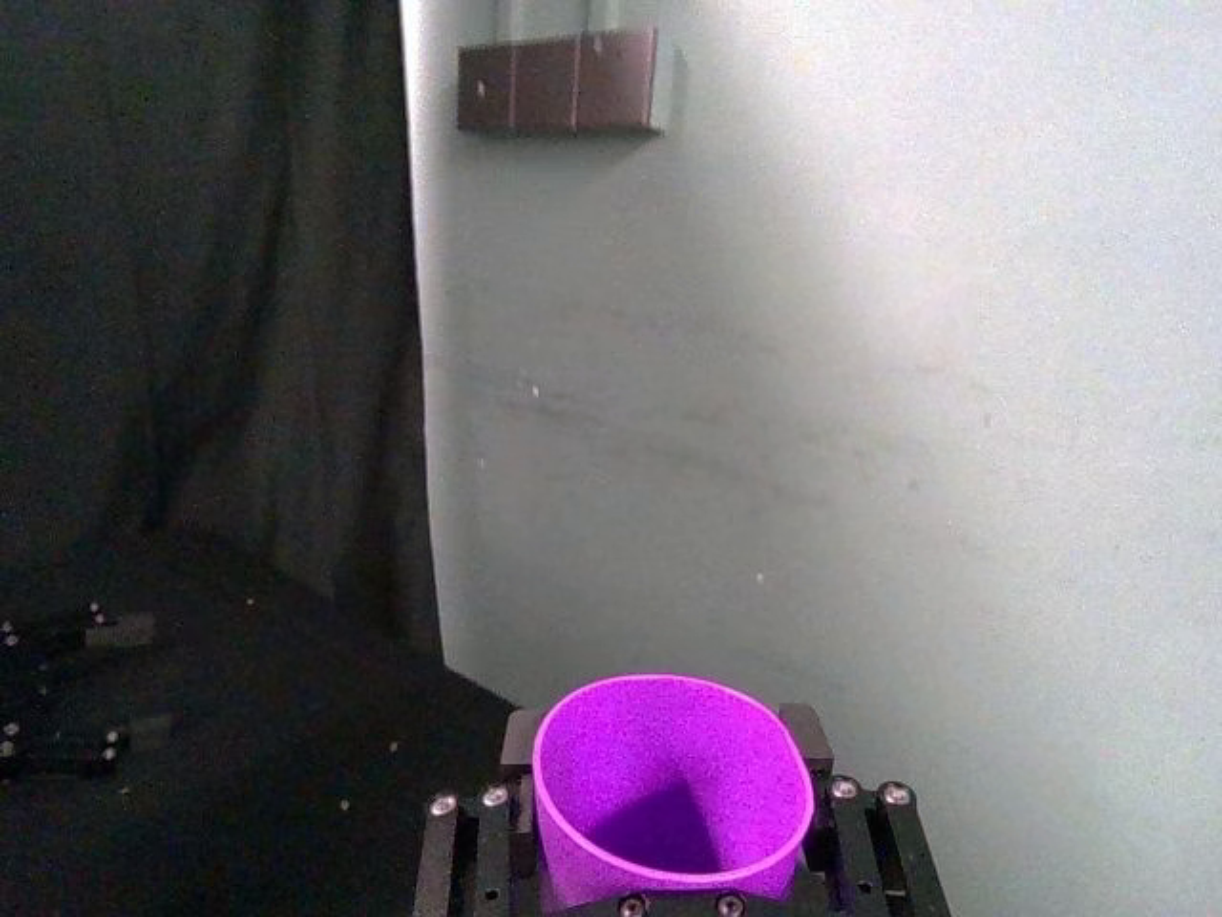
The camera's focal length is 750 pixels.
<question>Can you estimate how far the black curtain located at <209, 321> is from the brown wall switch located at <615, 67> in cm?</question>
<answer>Best guess: 52.9 centimeters.</answer>
